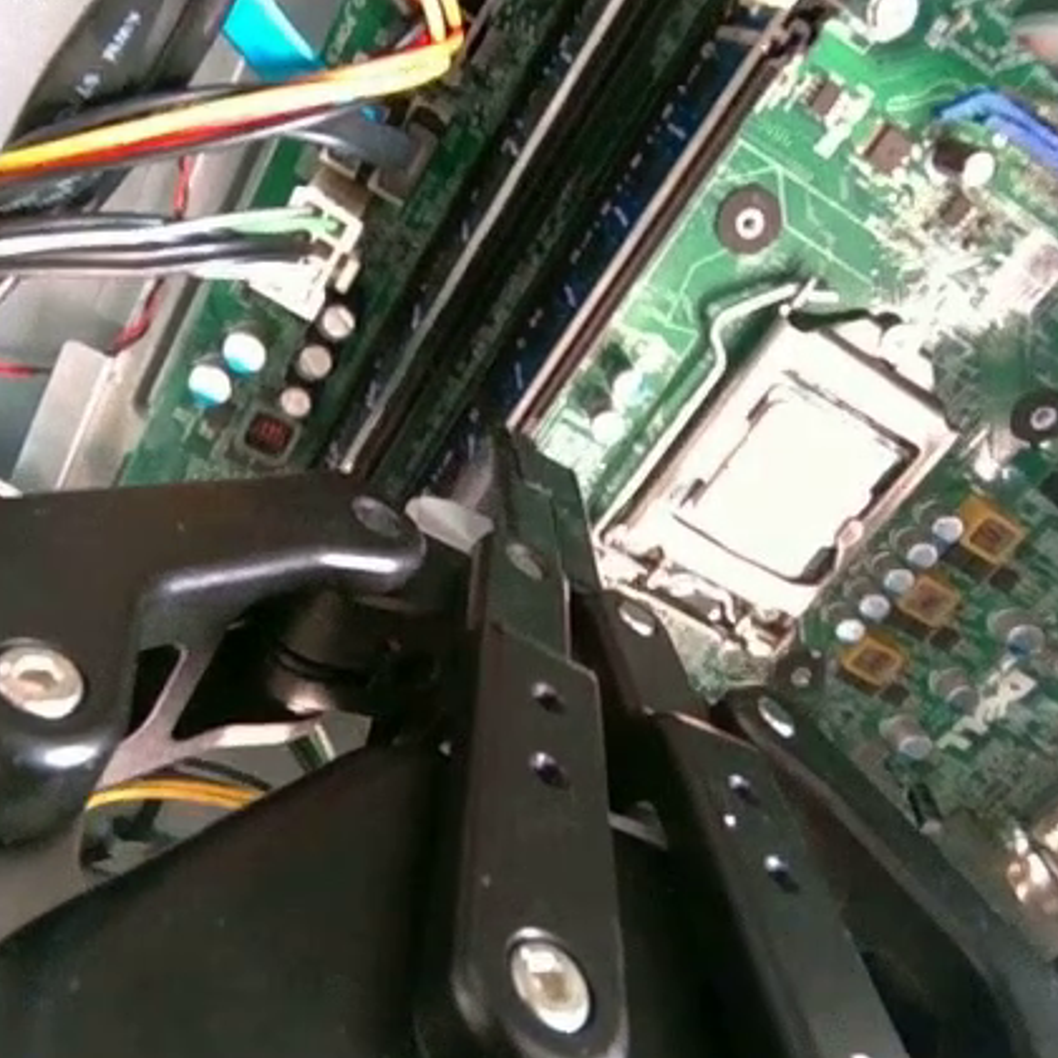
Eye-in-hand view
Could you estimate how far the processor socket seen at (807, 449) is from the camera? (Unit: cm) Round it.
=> 20 centimeters.
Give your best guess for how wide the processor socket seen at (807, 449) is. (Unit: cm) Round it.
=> 6 centimeters.
